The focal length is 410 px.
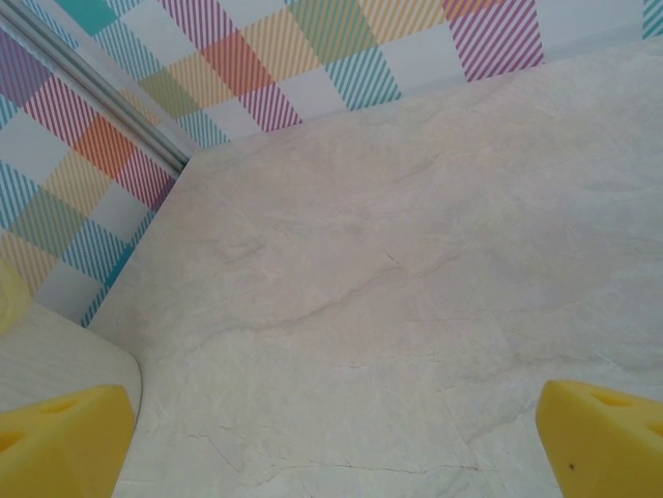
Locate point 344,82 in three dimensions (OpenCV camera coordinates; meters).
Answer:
(0.025, -0.236, 0.571)

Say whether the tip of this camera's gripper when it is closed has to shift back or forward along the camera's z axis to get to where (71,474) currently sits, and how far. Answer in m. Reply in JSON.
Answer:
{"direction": "back", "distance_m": 0.019}

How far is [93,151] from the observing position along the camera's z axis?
73.6cm

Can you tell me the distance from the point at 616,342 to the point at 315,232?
316 millimetres

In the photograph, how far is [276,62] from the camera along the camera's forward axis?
57.7cm

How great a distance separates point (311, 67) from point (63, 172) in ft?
1.530

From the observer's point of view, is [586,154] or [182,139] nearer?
[586,154]

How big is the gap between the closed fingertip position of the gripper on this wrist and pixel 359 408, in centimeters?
26.8

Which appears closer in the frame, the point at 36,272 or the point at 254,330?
the point at 254,330

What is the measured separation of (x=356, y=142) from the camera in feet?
1.806

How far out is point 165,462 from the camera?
1.364 ft

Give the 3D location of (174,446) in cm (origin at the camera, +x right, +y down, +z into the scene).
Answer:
(-15.8, 20.4, 42.1)

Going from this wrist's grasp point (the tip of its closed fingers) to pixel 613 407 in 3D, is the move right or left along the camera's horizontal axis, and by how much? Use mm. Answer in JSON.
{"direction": "right", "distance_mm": 52}

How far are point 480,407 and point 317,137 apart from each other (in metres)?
0.444

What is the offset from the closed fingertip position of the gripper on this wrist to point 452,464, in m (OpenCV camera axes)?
(0.086, 0.114, 0.190)

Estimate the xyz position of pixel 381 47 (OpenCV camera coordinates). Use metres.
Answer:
(0.069, -0.254, 0.507)

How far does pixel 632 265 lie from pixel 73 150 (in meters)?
0.806

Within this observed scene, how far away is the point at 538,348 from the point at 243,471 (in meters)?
0.271

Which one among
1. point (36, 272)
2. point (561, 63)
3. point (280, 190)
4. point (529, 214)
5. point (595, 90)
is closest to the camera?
point (529, 214)

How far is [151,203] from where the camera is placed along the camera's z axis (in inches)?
32.59

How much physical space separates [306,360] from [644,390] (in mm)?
263

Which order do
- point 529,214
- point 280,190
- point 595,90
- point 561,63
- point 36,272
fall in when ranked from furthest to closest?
1. point 36,272
2. point 280,190
3. point 561,63
4. point 595,90
5. point 529,214

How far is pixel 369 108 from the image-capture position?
22.93 inches

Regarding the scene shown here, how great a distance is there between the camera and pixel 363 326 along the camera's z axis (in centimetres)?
38.4

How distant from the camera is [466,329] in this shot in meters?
0.331

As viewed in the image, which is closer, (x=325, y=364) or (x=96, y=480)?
(x=96, y=480)

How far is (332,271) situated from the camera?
0.444 meters
